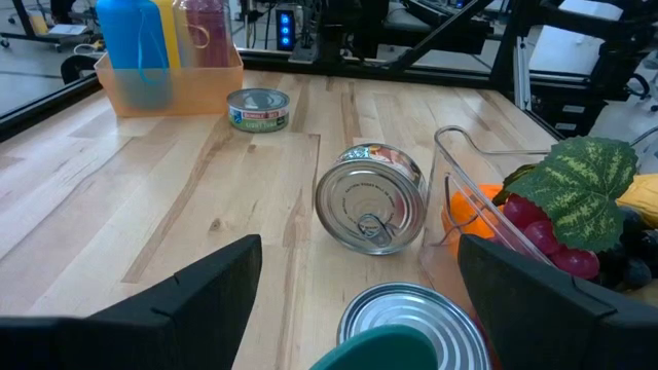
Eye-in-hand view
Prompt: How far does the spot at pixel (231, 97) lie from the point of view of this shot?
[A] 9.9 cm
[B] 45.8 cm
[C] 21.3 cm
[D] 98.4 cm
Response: [B]

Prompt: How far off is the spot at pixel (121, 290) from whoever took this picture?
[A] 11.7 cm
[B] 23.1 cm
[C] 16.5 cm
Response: [B]

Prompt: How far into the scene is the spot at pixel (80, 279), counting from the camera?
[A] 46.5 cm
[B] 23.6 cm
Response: [B]

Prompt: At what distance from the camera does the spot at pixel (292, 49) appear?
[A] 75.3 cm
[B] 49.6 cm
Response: [A]

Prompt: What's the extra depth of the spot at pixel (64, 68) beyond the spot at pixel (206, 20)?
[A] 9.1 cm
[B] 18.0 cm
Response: [A]

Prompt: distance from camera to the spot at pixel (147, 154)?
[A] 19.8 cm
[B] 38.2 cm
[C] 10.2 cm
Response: [B]

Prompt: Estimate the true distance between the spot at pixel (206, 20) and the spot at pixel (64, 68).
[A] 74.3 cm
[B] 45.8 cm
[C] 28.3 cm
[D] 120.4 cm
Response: [C]

